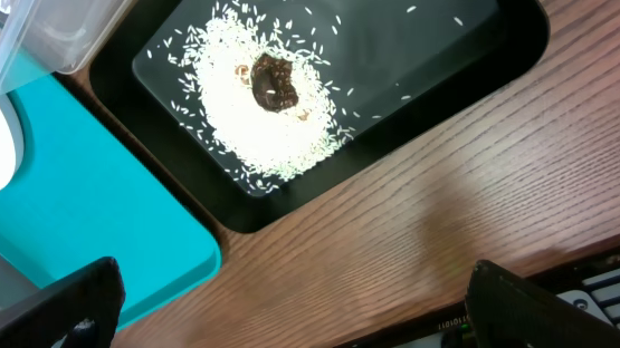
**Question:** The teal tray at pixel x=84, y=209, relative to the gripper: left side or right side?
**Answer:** Left.

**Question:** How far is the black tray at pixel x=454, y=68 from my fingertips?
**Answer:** 8.2 inches.

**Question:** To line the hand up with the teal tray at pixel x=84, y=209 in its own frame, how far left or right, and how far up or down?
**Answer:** 9.4 inches to the left, then 6.5 inches down.

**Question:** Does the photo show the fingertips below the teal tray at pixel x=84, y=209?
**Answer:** Yes.

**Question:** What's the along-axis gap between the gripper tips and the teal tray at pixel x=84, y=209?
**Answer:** 10.6 inches.

